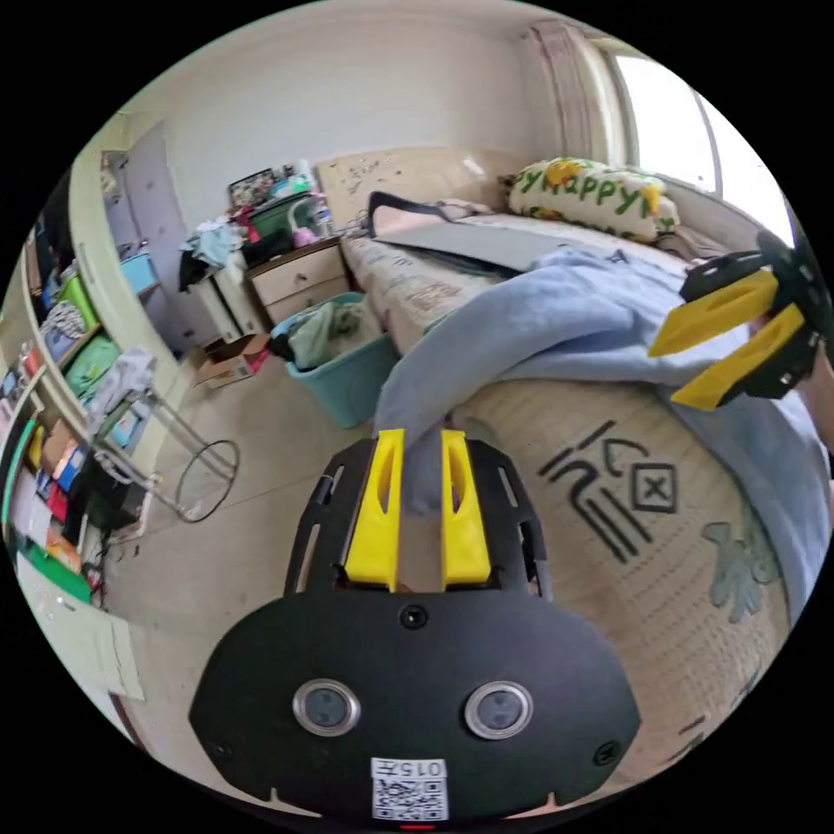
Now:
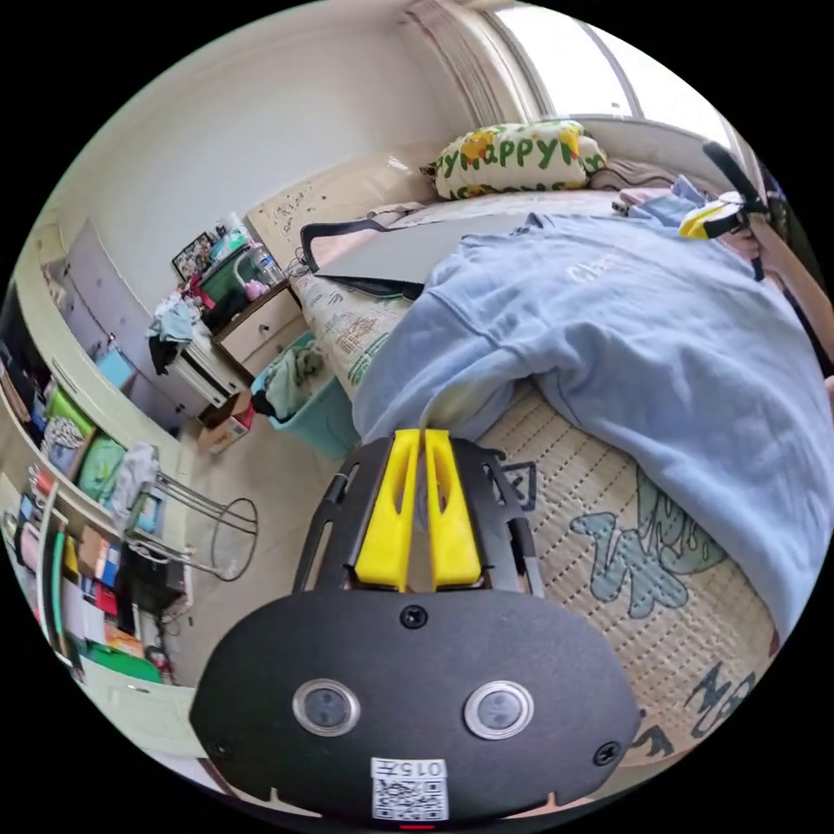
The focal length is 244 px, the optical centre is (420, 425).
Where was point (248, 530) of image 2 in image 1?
[225, 475]
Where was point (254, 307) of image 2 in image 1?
[298, 255]
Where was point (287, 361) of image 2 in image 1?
[323, 312]
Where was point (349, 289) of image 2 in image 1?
[420, 257]
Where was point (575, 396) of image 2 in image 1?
moved
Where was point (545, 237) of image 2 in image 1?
[634, 273]
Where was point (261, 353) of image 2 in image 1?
[289, 301]
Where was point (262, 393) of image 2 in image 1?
[285, 337]
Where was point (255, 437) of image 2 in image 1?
[258, 383]
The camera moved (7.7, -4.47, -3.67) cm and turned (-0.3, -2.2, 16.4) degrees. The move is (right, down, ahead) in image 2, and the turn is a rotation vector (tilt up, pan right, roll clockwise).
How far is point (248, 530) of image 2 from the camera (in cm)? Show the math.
In image 1: (225, 475)
Lens distortion: too large to triangulate
Depth by eye ≈ 77.8 cm
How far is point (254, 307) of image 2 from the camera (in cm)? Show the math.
In image 1: (298, 255)
Lens distortion: too large to triangulate
Depth by eye ≈ 102.4 cm
